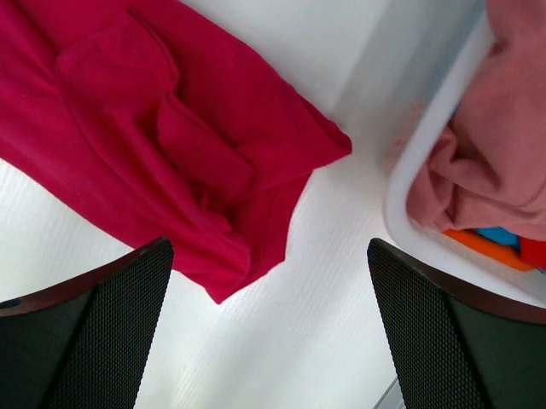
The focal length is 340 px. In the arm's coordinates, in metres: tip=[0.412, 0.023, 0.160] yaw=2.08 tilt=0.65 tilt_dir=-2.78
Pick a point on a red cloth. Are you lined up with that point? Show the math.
Red cloth: pixel (141, 112)
Going straight down, the gripper lands at: (253, 190)
Error right in the image: about -0.084 m
Error up in the image: about 0.061 m
Image right, in the arm's axes = (cos(yaw), sin(yaw)) = (cos(2.08), sin(2.08)) = (-0.487, 0.873)
Image up, in the arm's axes = (-sin(yaw), cos(yaw)) = (-0.873, -0.487)
Move = error right * image right + error up * image up = -0.084 * (-0.487, 0.873) + 0.061 * (-0.873, -0.487) = (-0.012, -0.103) m
New position = tip + move = (0.412, 0.023) + (-0.012, -0.103) = (0.400, -0.080) m
Length of the move = sqrt((-0.012)^2 + (-0.103)^2) = 0.104 m
Lined up (within 0.02 m)? 0.104 >= 0.02, so no
